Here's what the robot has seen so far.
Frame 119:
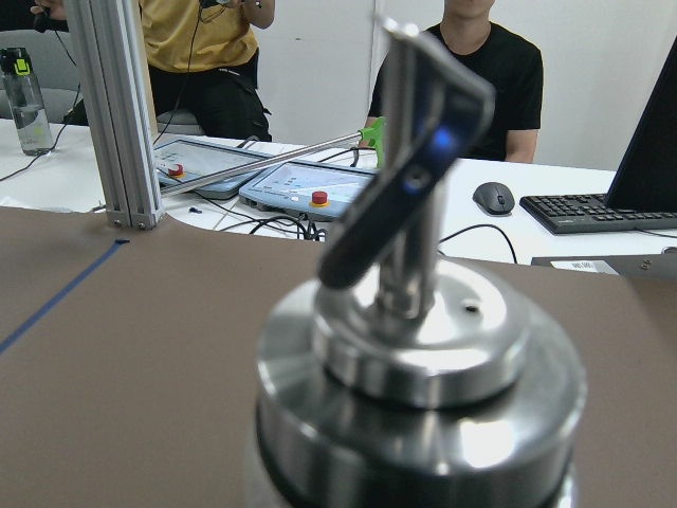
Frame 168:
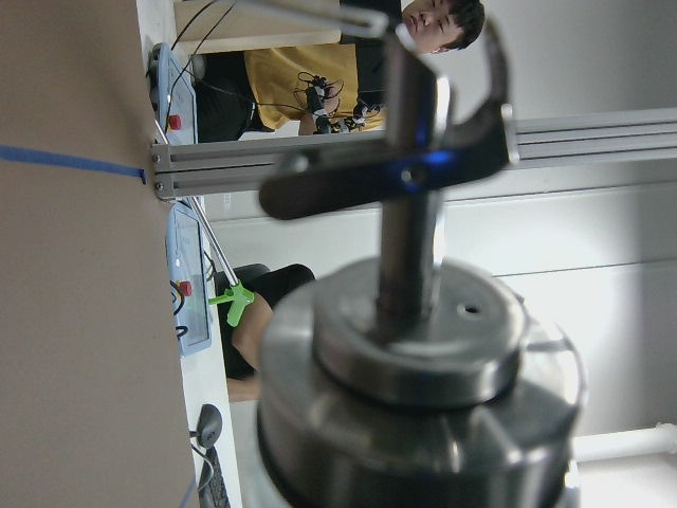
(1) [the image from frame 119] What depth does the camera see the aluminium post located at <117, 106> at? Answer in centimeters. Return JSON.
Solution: {"value_cm": 54.9}
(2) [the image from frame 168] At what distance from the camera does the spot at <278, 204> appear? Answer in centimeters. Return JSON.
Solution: {"value_cm": 14.9}
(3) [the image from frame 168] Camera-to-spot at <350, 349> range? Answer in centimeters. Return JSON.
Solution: {"value_cm": 12.7}
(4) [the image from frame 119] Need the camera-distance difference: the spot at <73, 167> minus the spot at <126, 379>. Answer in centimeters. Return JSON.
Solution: {"value_cm": 68.5}
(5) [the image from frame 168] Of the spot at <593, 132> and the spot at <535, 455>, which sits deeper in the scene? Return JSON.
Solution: {"value": "spot at <593, 132>"}
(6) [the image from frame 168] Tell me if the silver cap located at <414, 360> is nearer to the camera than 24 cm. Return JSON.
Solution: {"value": true}
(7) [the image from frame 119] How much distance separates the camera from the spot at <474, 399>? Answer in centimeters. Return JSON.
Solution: {"value_cm": 14.2}
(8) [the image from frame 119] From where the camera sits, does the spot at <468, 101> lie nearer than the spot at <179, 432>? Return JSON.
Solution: {"value": true}
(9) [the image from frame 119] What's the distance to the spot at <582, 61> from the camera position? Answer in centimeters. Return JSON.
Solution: {"value_cm": 217.5}
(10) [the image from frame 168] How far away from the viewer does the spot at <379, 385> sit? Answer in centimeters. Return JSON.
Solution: {"value_cm": 12.2}
